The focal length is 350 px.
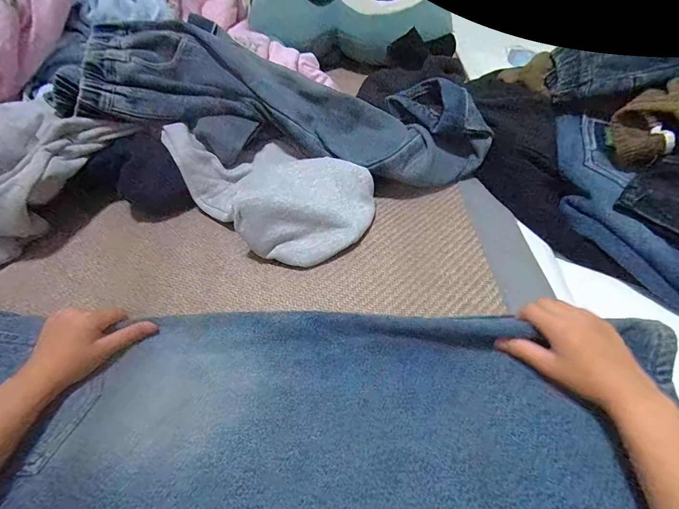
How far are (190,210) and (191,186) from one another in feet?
0.112

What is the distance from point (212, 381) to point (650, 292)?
0.475 m

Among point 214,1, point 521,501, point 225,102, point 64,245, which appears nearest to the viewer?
point 521,501

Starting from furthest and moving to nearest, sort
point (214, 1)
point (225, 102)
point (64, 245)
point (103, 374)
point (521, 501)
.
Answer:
point (214, 1)
point (225, 102)
point (64, 245)
point (103, 374)
point (521, 501)

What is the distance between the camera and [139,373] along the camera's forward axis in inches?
13.23

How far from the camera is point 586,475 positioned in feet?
0.843

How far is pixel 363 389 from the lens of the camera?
0.316m

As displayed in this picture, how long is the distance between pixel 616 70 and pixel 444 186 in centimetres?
27.9

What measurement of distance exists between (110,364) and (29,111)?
42.3cm

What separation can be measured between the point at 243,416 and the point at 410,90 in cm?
53.1

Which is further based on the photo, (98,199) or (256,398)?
(98,199)

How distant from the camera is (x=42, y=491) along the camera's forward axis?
0.878 feet

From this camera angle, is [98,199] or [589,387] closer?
[589,387]

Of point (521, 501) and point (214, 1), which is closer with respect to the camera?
point (521, 501)

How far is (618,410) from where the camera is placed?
25.4 centimetres

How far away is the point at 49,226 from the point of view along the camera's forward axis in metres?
0.491

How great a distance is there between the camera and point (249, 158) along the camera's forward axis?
561mm

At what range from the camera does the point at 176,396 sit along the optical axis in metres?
0.318

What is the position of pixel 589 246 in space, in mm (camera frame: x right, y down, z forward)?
(308, -10, 426)

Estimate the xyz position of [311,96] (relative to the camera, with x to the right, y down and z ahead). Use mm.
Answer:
(-44, -251, 553)

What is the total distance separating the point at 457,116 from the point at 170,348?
47.1 cm

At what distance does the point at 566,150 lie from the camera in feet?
1.613

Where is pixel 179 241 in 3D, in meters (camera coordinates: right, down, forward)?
(-0.217, -0.017, 0.478)
